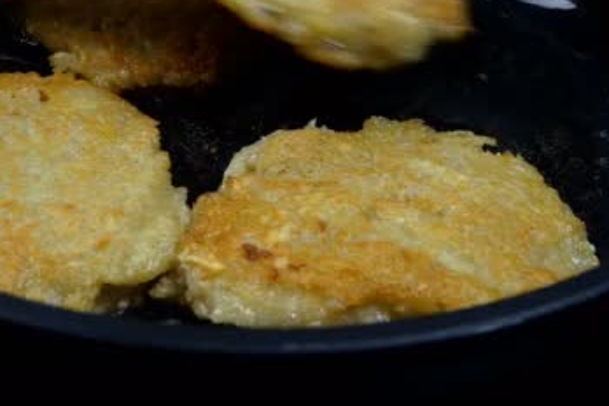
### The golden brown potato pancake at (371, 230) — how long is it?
100 millimeters

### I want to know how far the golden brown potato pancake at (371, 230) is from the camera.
432 millimeters

